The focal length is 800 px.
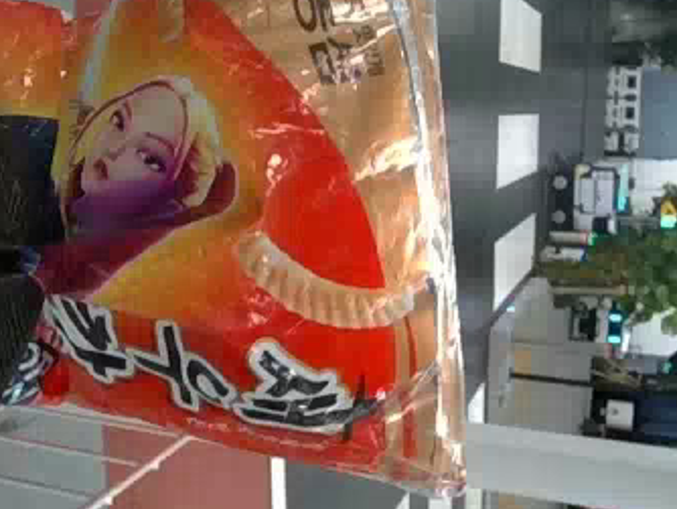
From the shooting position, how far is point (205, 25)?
6.91 inches

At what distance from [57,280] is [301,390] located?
0.062m

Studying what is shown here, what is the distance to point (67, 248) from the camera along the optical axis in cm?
18.8

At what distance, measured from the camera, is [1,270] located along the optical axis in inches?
6.59

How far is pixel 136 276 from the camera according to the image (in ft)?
0.601

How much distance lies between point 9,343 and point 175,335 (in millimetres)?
38

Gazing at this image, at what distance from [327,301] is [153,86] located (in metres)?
0.063

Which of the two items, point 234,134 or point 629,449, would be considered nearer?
point 234,134

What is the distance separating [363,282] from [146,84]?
0.068m

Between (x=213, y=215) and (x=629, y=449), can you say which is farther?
(x=629, y=449)

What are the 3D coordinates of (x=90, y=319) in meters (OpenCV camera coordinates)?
(-0.058, 0.015, 0.184)

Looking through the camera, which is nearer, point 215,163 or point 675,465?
point 215,163

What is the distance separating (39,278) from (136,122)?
0.141ft

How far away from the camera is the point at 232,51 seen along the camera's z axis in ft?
0.570

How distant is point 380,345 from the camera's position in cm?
18.5

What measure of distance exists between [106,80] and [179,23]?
24 millimetres

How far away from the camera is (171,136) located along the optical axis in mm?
180

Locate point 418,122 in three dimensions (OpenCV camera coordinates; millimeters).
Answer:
(18, -29, 178)

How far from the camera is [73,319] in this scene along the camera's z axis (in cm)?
18.7

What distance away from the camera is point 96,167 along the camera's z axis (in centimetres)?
18.7

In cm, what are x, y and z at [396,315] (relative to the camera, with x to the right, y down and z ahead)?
(1.3, 1.4, 18.3)
